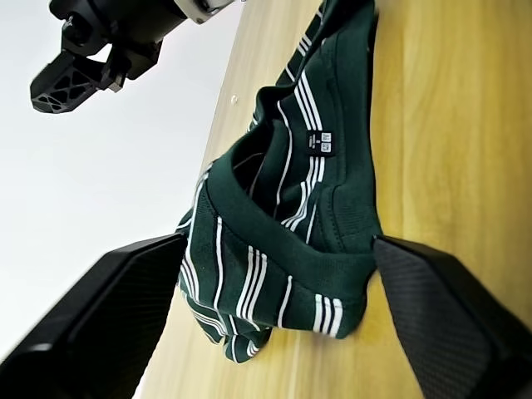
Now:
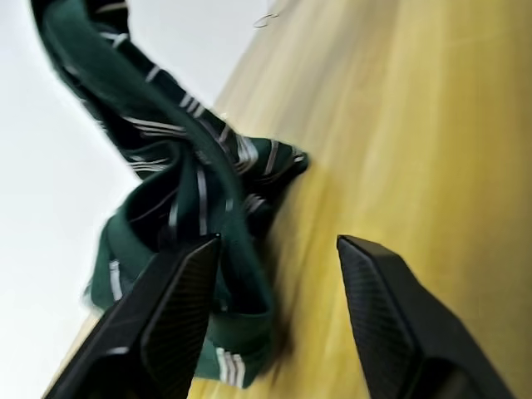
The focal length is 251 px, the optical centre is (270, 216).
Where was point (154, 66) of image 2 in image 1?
moved
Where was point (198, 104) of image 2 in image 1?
moved
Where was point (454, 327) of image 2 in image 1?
on the gripper
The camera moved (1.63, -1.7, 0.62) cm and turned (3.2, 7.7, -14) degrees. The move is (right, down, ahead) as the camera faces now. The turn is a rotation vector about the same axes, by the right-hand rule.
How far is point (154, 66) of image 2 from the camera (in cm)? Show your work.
In image 1: it moved, so can't triangulate
Depth by eye ≈ 11.3 cm
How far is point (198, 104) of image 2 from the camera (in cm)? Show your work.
In image 1: it moved, so can't triangulate
Depth by eye ≈ 12.4 cm
